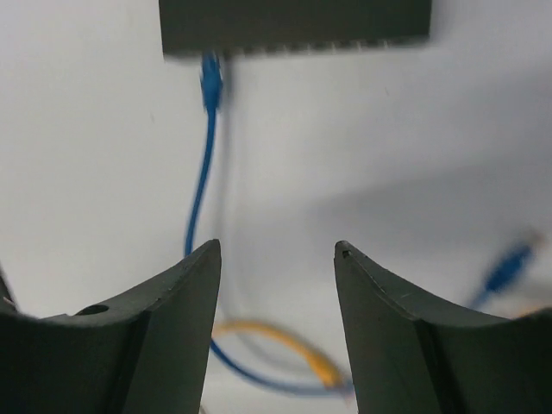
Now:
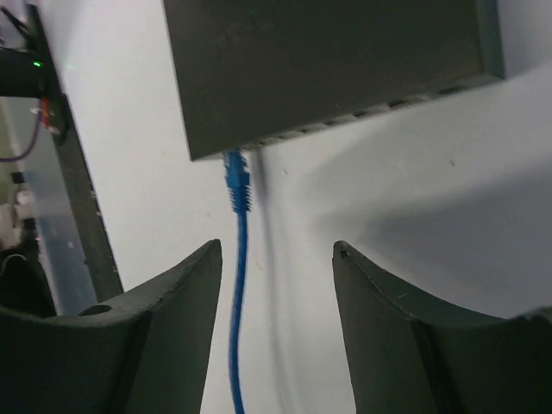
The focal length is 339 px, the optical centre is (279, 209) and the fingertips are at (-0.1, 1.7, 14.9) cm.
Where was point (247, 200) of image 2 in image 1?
[219, 102]
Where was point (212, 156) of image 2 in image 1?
[188, 52]
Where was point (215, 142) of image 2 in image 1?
[199, 40]
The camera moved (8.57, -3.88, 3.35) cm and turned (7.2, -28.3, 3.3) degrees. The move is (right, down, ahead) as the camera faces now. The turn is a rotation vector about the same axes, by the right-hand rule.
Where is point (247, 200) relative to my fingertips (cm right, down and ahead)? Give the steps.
Same point in image 1: (219, 102)
Lens distortion: small
Without the rotation = (219, 102) rotated by (-7.2, 28.3, -3.3) degrees = (385, 144)
Parallax in x = 385 − 247 = 138 px
Pixels from centre = 385 − 279 = 106 px
Depth = (focal length × move right − pixels from centre × move ahead) / parallax = (339 × 8.57 − 106 × 3.35) / 138 = (2905.23 − 355.1) / 138 = 2550.13 / 138 = 18.5 cm
Right of the camera = (x − centre x) × depth / focal length = (247 − 279) × 18.5 / 339 = -1.7 cm
Down from the camera = (y − centre y) × depth / focal length = (200 − 209) × 18.5 / 339 = -0.5 cm
Offset = (right, down, depth) − fingertips = (-1.7, -0.5, 18.5) − (-0.1, 1.7, 14.9) = (-1.6, -2.2, 3.6) cm
Between the fingers? no
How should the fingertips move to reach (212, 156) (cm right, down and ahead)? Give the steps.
Same point in image 1: (188, 52)
Lens distortion: small
Without the rotation = (188, 52) rotated by (-7.2, 28.3, -3.3) degrees = (352, 104)
Parallax in x = 352 − 212 = 140 px
Pixels from centre = 352 − 279 = 73 px
Depth = (focal length × move right − pixels from centre × move ahead) / parallax = (339 × 8.57 − 73 × 3.35) / 140 = (2905.23 − 244.55) / 140 = 2660.68 / 140 = 19.0 cm
Right of the camera = (x − centre x) × depth / focal length = (212 − 279) × 19.0 / 339 = -3.8 cm
Down from the camera = (y − centre y) × depth / focal length = (156 − 209) × 19.0 / 339 = -3.0 cm
Offset = (right, down, depth) − fingertips = (-3.8, -3.0, 19.0) − (-0.1, 1.7, 14.9) = (-3.7, -4.7, 4.1) cm
Between the fingers? no
